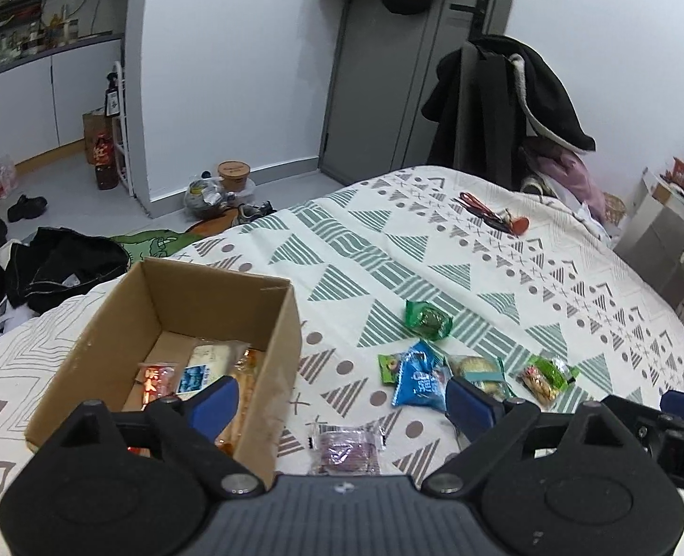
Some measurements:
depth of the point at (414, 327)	38.1 cm
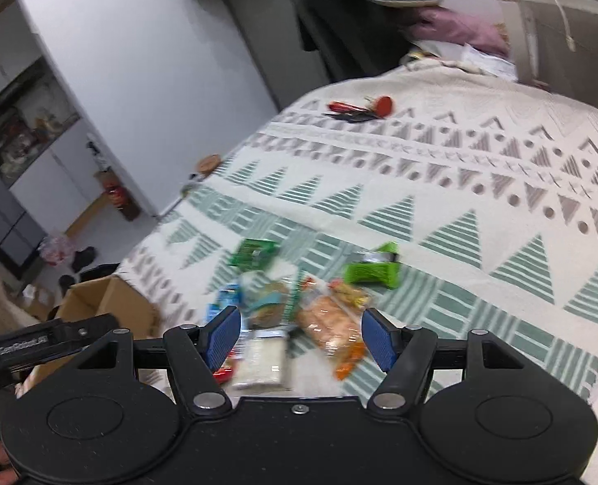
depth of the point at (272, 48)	137.5 cm
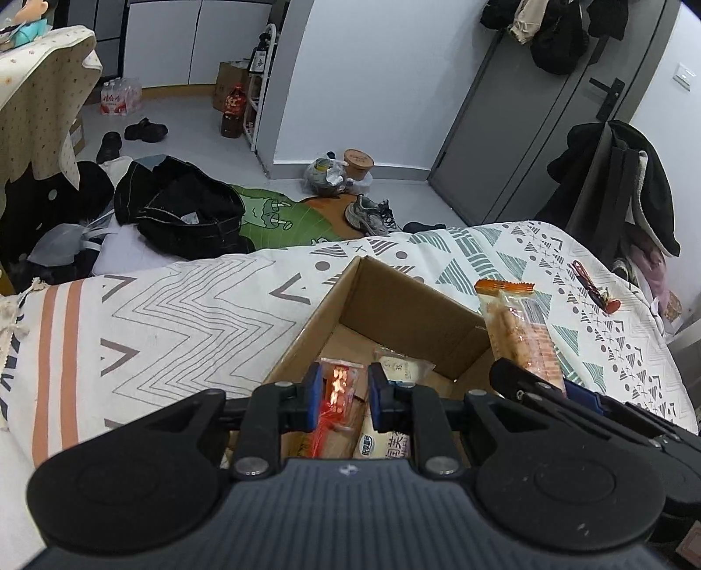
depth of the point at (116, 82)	129.9 cm
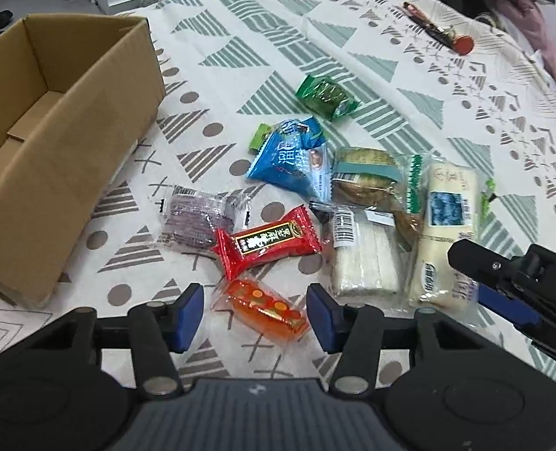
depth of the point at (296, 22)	38.4 cm
